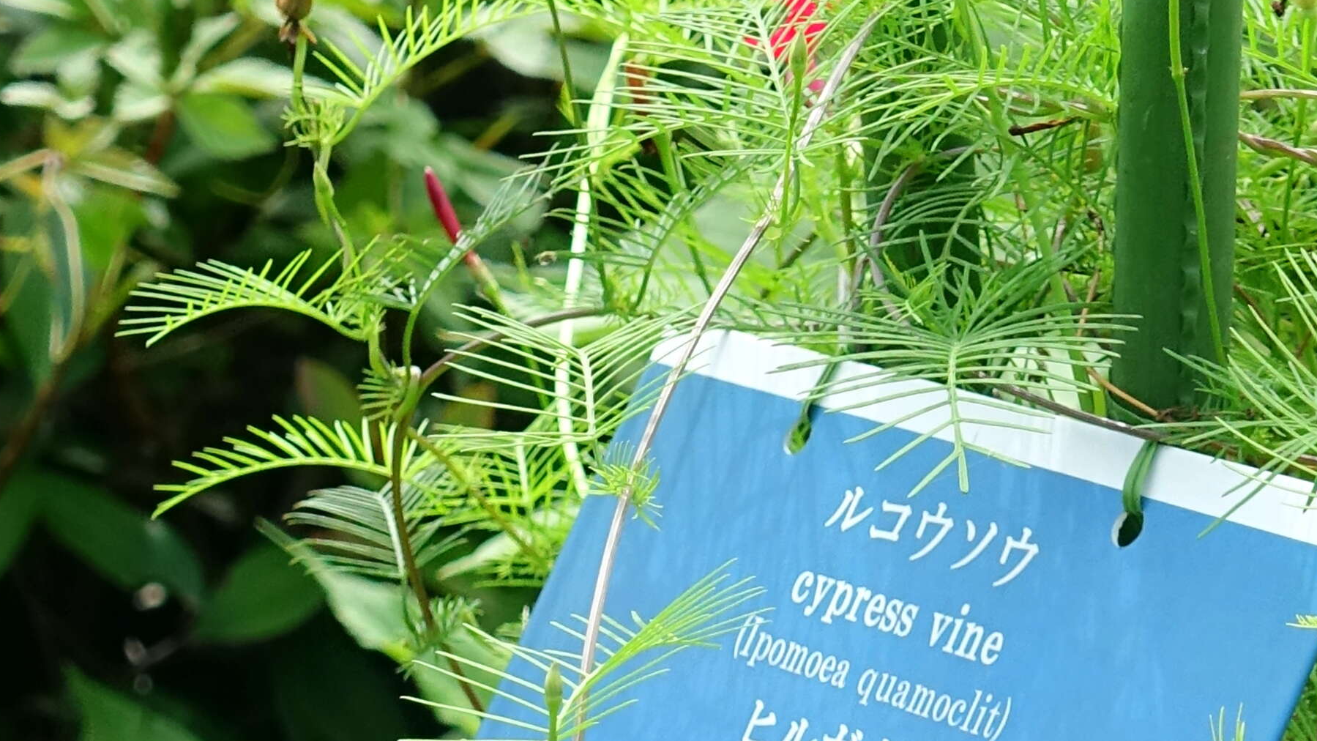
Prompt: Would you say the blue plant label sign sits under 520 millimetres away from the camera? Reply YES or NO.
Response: NO

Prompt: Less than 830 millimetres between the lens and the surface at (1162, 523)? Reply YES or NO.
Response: YES

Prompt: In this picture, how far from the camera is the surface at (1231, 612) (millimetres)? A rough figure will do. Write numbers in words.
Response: Six hundred thirty-five millimetres

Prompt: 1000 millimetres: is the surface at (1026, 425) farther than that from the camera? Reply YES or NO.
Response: NO

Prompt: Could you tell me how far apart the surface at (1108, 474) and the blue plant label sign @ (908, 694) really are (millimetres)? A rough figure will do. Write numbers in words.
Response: Forty-seven millimetres

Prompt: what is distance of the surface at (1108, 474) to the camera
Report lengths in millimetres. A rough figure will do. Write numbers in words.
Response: Six hundred fifty-four millimetres

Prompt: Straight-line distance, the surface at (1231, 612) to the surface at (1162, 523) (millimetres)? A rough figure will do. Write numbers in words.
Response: Twenty-one millimetres

